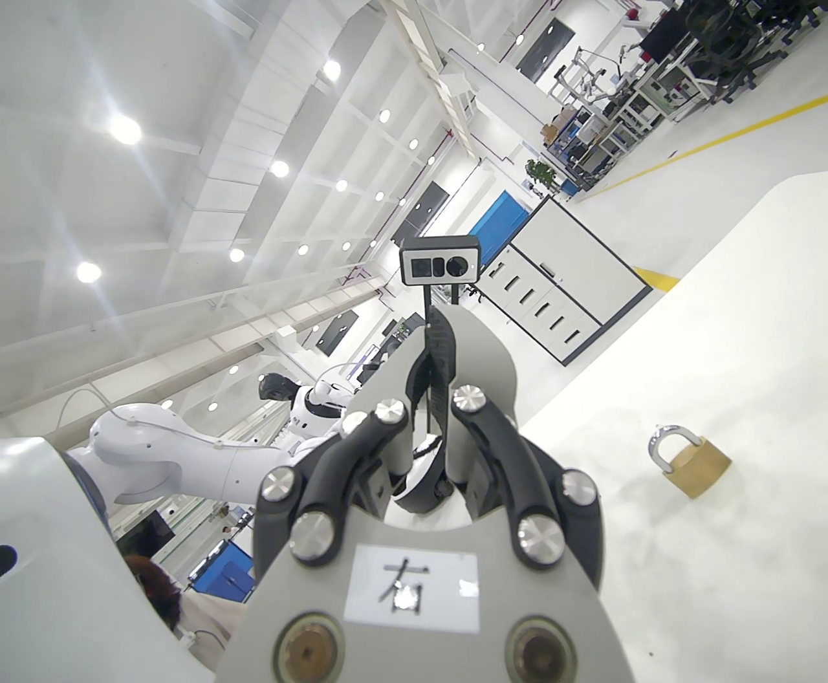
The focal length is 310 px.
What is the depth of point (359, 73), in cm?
402.0
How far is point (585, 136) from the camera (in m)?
5.18
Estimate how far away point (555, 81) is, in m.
5.59
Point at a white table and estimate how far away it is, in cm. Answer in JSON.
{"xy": [743, 323], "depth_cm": 30.1}
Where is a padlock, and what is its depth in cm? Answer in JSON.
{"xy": [689, 463], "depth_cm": 22.9}
